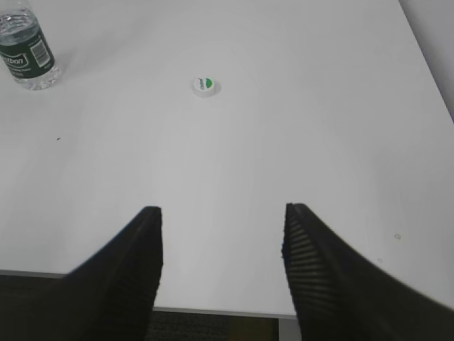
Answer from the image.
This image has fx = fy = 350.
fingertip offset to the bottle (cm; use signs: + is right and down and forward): (-24, -1, 35)
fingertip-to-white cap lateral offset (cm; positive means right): -2
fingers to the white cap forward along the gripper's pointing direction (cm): 40
